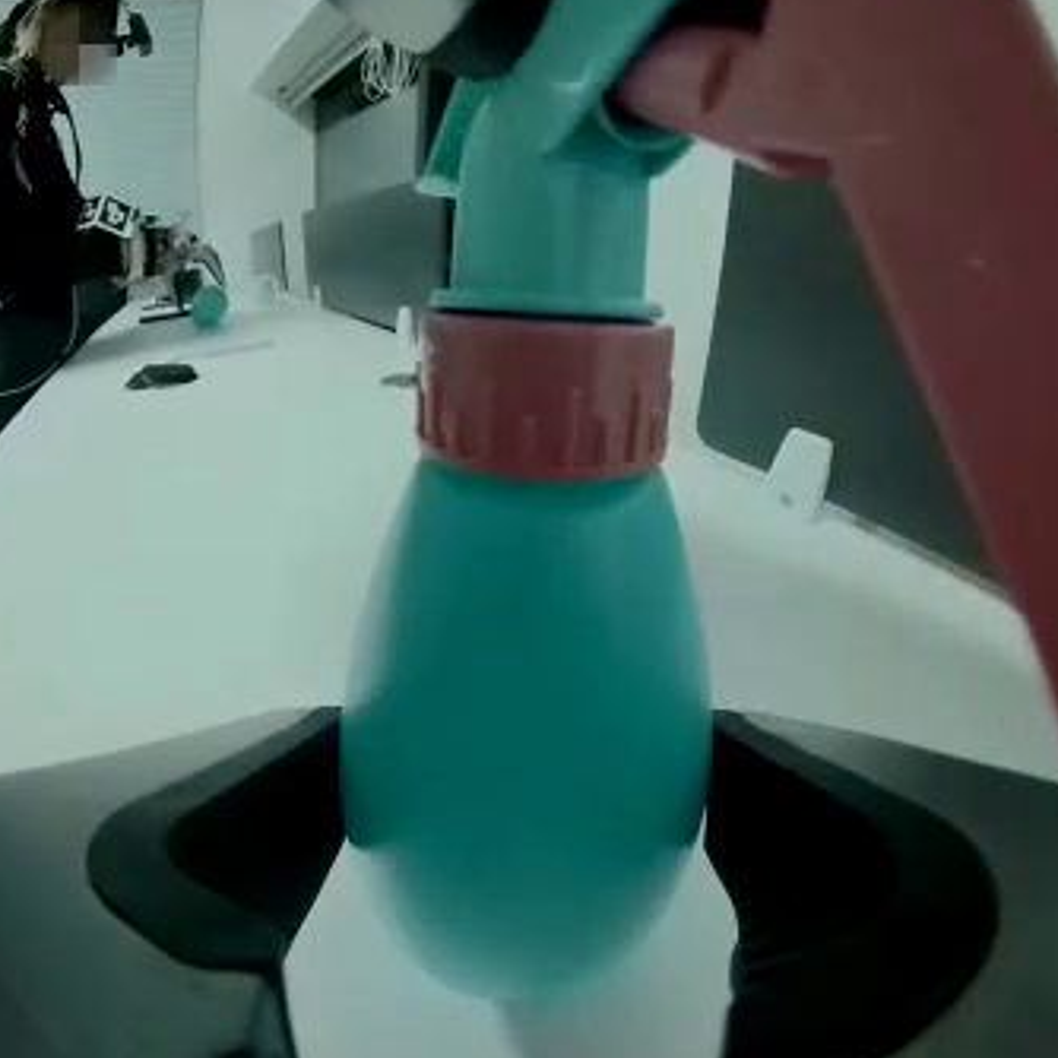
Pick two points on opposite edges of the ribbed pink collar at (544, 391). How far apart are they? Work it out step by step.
Physical span ≈ 2.2 cm
Endpoints: (539, 478), (549, 317)
Span in the image = √((549 − 539)² + (478 − 317)²) = 161 px
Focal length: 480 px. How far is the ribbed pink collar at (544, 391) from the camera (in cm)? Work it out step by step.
Depth = focal length × physical span ÷ span in the image = 480 × 2.2 ÷ 161 = 6.6 cm
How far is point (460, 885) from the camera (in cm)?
7.1
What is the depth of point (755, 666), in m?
0.187
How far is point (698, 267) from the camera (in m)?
0.546
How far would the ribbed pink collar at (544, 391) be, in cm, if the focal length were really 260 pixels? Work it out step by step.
Depth = focal length × physical span ÷ span in the image = 260 × 2.2 ÷ 161 = 3.6 cm
